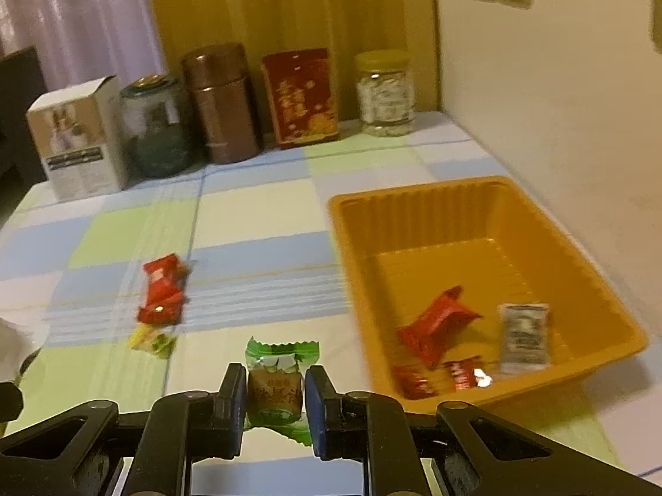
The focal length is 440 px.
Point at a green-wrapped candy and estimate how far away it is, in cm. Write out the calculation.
Pixel: (277, 384)
Edges: (274, 432), (283, 343)
Apparent span = sqrt((283 - 274)^2 + (432 - 343)^2) = 89 px
True span ≈ 3.0 cm
Depth = focal length * true span / apparent span = 440 * 3.0 / 89 = 14.8 cm
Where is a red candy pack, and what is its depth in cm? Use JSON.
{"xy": [162, 293], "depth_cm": 46.1}
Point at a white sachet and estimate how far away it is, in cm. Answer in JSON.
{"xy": [522, 337], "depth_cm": 31.7}
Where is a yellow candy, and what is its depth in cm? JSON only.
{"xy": [154, 341], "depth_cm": 41.1}
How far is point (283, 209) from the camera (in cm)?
58.5
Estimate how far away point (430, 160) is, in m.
0.63
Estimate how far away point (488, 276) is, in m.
0.41
